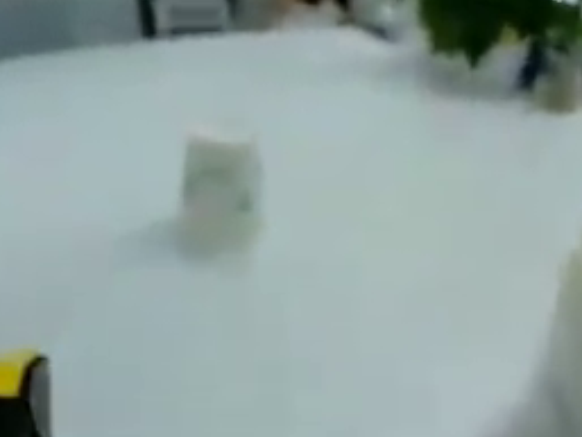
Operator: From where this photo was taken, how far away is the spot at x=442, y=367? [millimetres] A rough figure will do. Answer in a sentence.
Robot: In camera coordinates, the spot at x=442, y=367 has a depth of 260 mm.
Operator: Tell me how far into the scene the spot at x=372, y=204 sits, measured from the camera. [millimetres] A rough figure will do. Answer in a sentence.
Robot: The spot at x=372, y=204 lies at roughly 424 mm from the camera.
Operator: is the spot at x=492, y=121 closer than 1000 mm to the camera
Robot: yes
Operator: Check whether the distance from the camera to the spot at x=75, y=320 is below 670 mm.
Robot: yes
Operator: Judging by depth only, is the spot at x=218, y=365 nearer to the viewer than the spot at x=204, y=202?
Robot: yes
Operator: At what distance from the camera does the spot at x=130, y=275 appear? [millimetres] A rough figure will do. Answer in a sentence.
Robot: From where the picture was taken, the spot at x=130, y=275 is about 314 mm away.
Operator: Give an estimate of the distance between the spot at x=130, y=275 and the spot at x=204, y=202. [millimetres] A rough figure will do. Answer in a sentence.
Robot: The straight-line distance between the spot at x=130, y=275 and the spot at x=204, y=202 is 72 mm.
